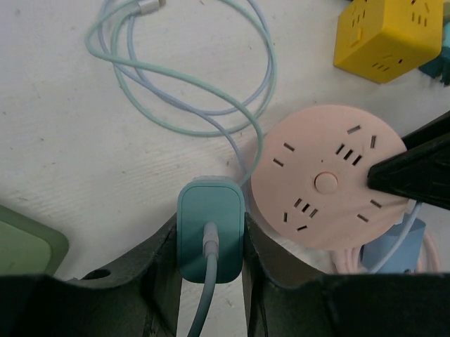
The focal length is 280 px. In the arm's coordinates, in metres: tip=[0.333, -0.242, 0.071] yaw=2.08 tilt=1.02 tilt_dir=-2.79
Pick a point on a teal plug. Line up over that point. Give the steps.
Teal plug: at (209, 199)
Going straight down, the gripper lands at: (214, 215)
Gap right in the image ≈ -0.010 m
Gap up in the image ≈ 0.007 m
Image right, in the arm's axes = (cos(yaw), sin(yaw)) = (cos(2.08), sin(2.08)) = (-0.487, 0.873)
Image up, in the arm's axes = (-sin(yaw), cos(yaw)) = (-0.873, -0.487)
Move = gap right × image right + gap up × image up = -0.010 × (-0.487, 0.873) + 0.007 × (-0.873, -0.487) = (-0.001, -0.012) m
New position = tip + move = (0.333, -0.242) + (-0.001, -0.012) = (0.332, -0.254) m
Distance to move = √((-0.001)² + (-0.012)²) = 0.012 m
Lined up already (within 0.02 m)? 0.012 < 0.02, so yes
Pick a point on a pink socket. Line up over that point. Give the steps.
Pink socket: at (311, 193)
Going straight down, the gripper lands at: (214, 215)
Gap right in the image ≈ 0.067 m
Gap up in the image ≈ 0.014 m
Image right, in the arm's axes = (cos(yaw), sin(yaw)) = (cos(2.08), sin(2.08)) = (-0.487, 0.873)
Image up, in the arm's axes = (-sin(yaw), cos(yaw)) = (-0.873, -0.487)
Move = gap right × image right + gap up × image up = 0.067 × (-0.487, 0.873) + 0.014 × (-0.873, -0.487) = (-0.045, 0.052) m
New position = tip + move = (0.333, -0.242) + (-0.045, 0.052) = (0.288, -0.190) m
Distance to move = √((-0.045)² + 0.052²) = 0.069 m
Lined up already (within 0.02 m)? 0.069 ≥ 0.02, so no
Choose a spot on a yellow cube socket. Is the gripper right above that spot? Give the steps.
Yellow cube socket: at (387, 38)
Going straight down, the gripper lands at: (214, 215)
Gap right in the image ≈ 0.135 m
Gap up in the image ≈ 0.134 m
Image right, in the arm's axes = (cos(yaw), sin(yaw)) = (cos(2.08), sin(2.08)) = (-0.487, 0.873)
Image up, in the arm's axes = (-sin(yaw), cos(yaw)) = (-0.873, -0.487)
Move = gap right × image right + gap up × image up = 0.135 × (-0.487, 0.873) + 0.134 × (-0.873, -0.487) = (-0.183, 0.053) m
New position = tip + move = (0.333, -0.242) + (-0.183, 0.053) = (0.150, -0.189) m
Distance to move = √((-0.183)² + 0.053²) = 0.191 m
Lined up (within 0.02 m)? 0.191 ≥ 0.02, so no
